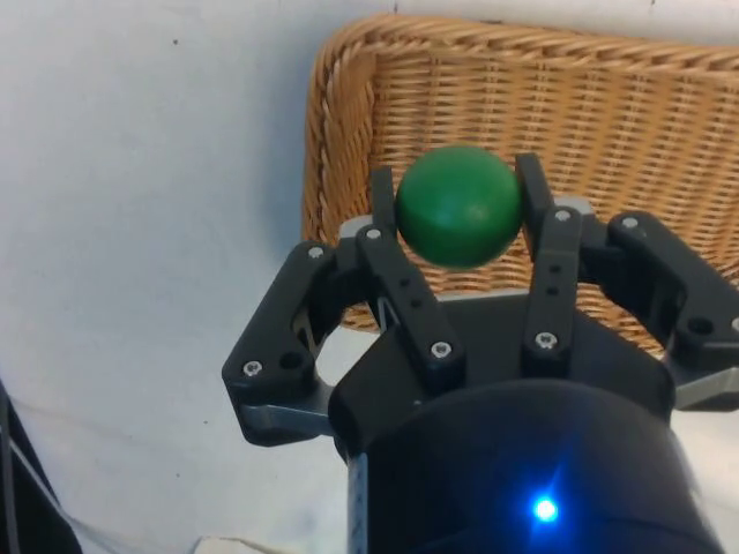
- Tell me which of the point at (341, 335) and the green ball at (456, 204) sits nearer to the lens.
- the green ball at (456, 204)
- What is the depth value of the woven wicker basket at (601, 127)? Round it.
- approx. 38 centimeters
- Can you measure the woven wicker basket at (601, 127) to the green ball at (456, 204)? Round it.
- approx. 22 centimeters
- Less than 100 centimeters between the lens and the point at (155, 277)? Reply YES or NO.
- YES
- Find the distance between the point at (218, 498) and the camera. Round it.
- approx. 66 centimeters
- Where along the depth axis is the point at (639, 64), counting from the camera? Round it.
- approx. 30 centimeters
